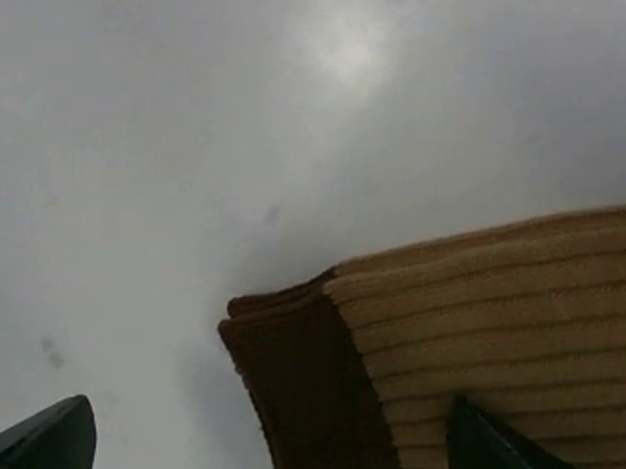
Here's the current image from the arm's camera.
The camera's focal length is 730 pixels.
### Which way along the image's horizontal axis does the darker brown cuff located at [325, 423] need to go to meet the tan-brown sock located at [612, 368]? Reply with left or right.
right

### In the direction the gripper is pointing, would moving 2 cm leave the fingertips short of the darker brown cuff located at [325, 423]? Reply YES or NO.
NO

